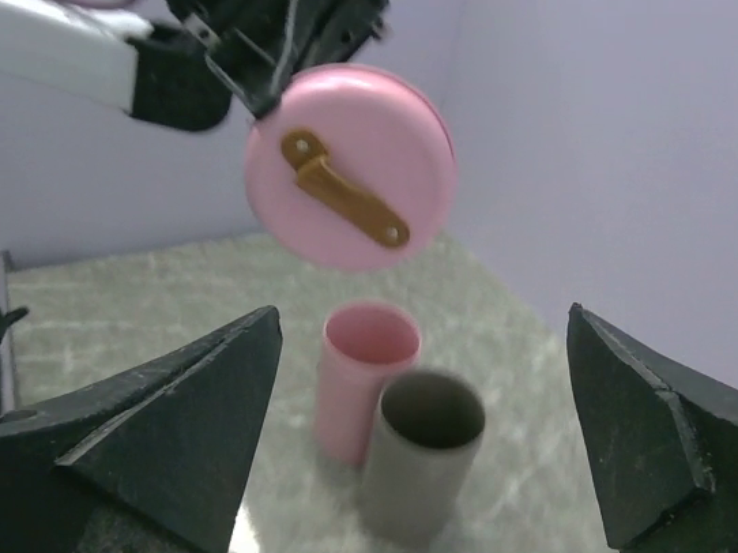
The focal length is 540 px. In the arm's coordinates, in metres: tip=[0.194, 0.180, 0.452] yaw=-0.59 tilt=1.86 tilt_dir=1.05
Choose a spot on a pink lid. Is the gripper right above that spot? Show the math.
Pink lid: pixel (381, 135)
Going straight down, the gripper lands: below the picture
Error right in the picture ≈ -0.024 m
Error up in the picture ≈ 0.125 m
Picture right, in the arm's axes = (cos(yaw), sin(yaw)) = (cos(-0.59), sin(-0.59)) = (0.831, -0.556)
Picture up, in the arm's axes = (-sin(yaw), cos(yaw)) = (0.556, 0.831)
Move = error right × picture right + error up × picture up = -0.024 × (0.831, -0.556) + 0.125 × (0.556, 0.831) = (0.050, 0.117) m
New position = tip + move = (0.194, 0.180) + (0.050, 0.117) = (0.244, 0.297) m
Length of the move = √(0.050² + 0.117²) = 0.127 m
Lined up (within 0.02 m)? 0.127 ≥ 0.02, so no
